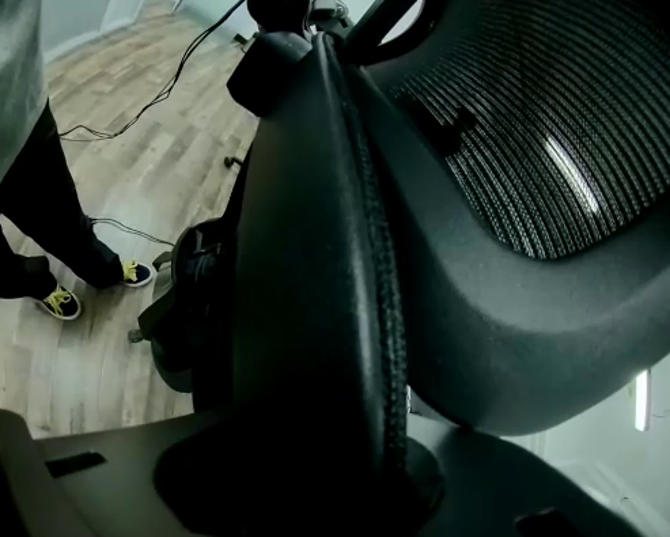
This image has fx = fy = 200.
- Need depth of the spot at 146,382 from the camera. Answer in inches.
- about 21.3 inches
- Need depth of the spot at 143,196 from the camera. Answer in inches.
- about 28.9 inches
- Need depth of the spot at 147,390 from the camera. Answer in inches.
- about 20.9 inches
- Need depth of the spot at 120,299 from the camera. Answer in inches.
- about 22.1 inches
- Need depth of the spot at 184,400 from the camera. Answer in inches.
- about 25.2 inches
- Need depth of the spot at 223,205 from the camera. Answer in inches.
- about 44.2 inches
